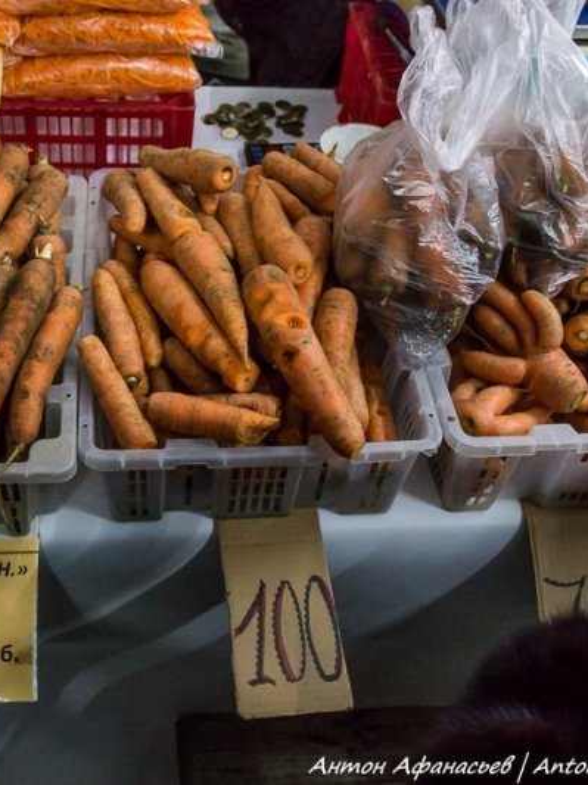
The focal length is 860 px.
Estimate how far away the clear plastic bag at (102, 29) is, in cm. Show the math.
Edge pixels: (20, 33), (211, 30)
True size ≈ 31.4 cm
Size in the image = sqrt((211 - 20)^2 + (33 - 30)^2) = 191 px
Depth = focal length * true size / size in the image = 860 * 31.4 / 191 = 141.4 cm
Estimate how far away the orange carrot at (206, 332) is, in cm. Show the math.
Edge pixels: (142, 262), (248, 392)
True size ≈ 21.5 cm
Size in the image = sqrt((248 - 142)^2 + (392 - 262)^2) = 168 px
Depth = focal length * true size / size in the image = 860 * 21.5 / 168 = 110.1 cm
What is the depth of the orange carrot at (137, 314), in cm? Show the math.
Edge pixels: (114, 259), (160, 366)
True size ≈ 15.5 cm
Size in the image = sqrt((160 - 114)^2 + (366 - 259)^2) = 116 px
Depth = focal length * true size / size in the image = 860 * 15.5 / 116 = 114.9 cm
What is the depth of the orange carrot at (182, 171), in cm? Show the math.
Edge pixels: (139, 156), (236, 179)
True size ≈ 14.3 cm
Size in the image = sqrt((236 - 139)^2 + (179 - 156)^2) = 100 px
Depth = focal length * true size / size in the image = 860 * 14.3 / 100 = 123.0 cm
